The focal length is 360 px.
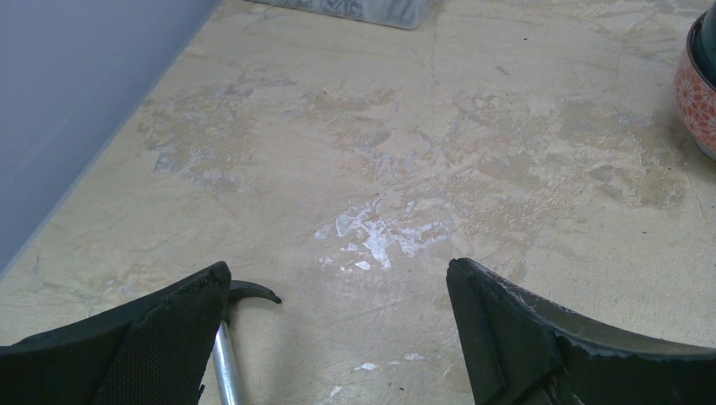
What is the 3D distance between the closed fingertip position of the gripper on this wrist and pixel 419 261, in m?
0.064

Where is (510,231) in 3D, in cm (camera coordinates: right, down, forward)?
(8.2, 1.4, 20.2)

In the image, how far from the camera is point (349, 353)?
17.7 centimetres

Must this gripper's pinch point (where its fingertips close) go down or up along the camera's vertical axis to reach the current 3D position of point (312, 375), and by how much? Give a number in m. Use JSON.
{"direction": "down", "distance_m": 0.057}

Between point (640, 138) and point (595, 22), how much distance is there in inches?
4.92

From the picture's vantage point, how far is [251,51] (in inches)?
12.61

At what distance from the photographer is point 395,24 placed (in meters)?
0.313

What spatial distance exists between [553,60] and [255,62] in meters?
0.240

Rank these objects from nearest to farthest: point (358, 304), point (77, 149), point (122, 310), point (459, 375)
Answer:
point (122, 310) < point (459, 375) < point (358, 304) < point (77, 149)

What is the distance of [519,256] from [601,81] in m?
0.156

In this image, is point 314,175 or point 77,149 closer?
point 314,175

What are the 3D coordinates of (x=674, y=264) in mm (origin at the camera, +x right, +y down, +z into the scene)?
(159, 30, 183)

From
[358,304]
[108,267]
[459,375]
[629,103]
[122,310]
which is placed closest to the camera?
[122,310]

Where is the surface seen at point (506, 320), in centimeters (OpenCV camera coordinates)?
(4.0, 3.2, 10.1)

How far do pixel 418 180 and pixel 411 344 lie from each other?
0.098m

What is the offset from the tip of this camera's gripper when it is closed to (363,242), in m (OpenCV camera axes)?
(0.008, -0.004, 0.060)

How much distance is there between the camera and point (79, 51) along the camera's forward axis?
0.286 m

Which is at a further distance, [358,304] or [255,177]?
[255,177]

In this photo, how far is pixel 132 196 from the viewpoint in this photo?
9.66 inches

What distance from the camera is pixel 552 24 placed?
0.294 meters

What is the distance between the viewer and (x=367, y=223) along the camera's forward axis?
215 mm

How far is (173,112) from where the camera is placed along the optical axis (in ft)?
0.941

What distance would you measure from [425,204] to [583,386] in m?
0.155

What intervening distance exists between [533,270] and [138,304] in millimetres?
176

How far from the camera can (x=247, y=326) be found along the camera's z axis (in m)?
0.189

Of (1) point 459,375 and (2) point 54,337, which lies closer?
(2) point 54,337

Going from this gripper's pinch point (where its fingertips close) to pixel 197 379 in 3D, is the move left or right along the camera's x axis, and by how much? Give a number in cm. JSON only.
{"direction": "left", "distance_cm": 4.7}
